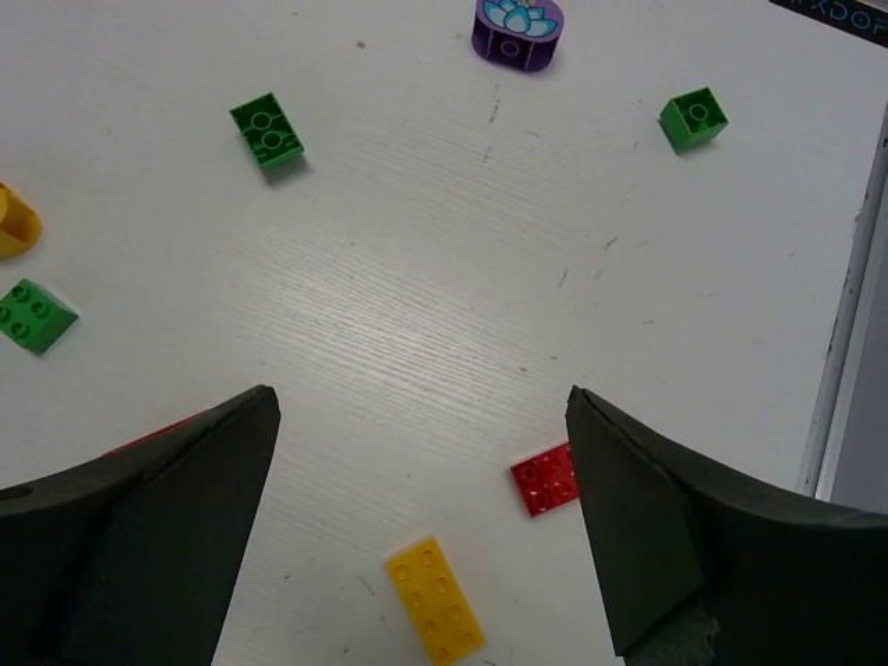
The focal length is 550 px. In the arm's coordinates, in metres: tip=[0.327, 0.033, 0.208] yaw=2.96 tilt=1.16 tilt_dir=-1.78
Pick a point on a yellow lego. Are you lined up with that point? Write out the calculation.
Yellow lego: at (430, 593)
Going straight down, the gripper lands at: (414, 452)
Offset right in the image ≈ 0.011 m
Offset up in the image ≈ -0.078 m
Image right, in the arm's axes = (cos(yaw), sin(yaw)) = (cos(2.96), sin(2.96)) = (-0.984, 0.181)
Image up, in the arm's axes = (-sin(yaw), cos(yaw)) = (-0.181, -0.984)
Move = offset right * image right + offset up * image up = 0.011 * (-0.984, 0.181) + (-0.078) * (-0.181, -0.984) = (0.003, 0.079) m
New position = tip + move = (0.327, 0.033) + (0.003, 0.079) = (0.330, 0.112) m
Length of the move = sqrt(0.003^2 + 0.079^2) = 0.079 m
Lined up (within 0.02 m)? 0.079 >= 0.02, so no
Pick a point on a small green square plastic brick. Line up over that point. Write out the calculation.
Small green square plastic brick: at (35, 318)
Going straight down, the gripper lands at: (414, 452)
Offset right in the image ≈ -0.231 m
Offset up in the image ≈ 0.073 m
Image right, in the arm's axes = (cos(yaw), sin(yaw)) = (cos(2.96), sin(2.96)) = (-0.984, 0.181)
Image up, in the arm's axes = (-sin(yaw), cos(yaw)) = (-0.181, -0.984)
Move = offset right * image right + offset up * image up = -0.231 * (-0.984, 0.181) + 0.073 * (-0.181, -0.984) = (0.214, -0.114) m
New position = tip + move = (0.327, 0.033) + (0.214, -0.114) = (0.541, -0.081) m
Length of the move = sqrt(0.214^2 + (-0.114)^2) = 0.242 m
Lined up already (within 0.02 m)? 0.242 >= 0.02, so no
